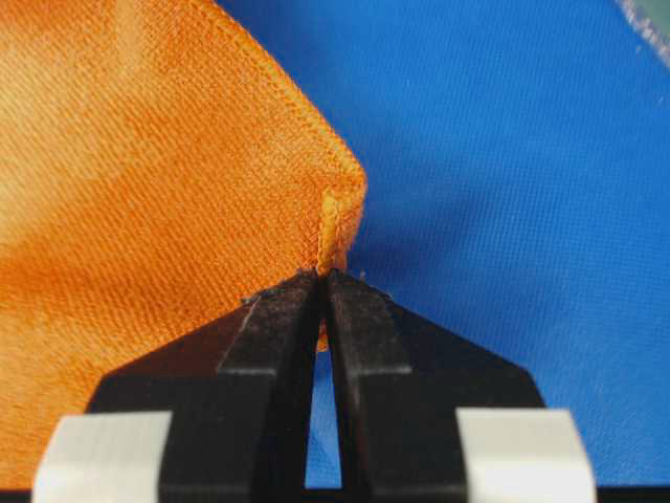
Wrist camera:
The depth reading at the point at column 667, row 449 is 7 in.
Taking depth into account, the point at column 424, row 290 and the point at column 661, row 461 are 3 in apart.
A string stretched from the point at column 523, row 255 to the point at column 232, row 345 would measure 4 in.
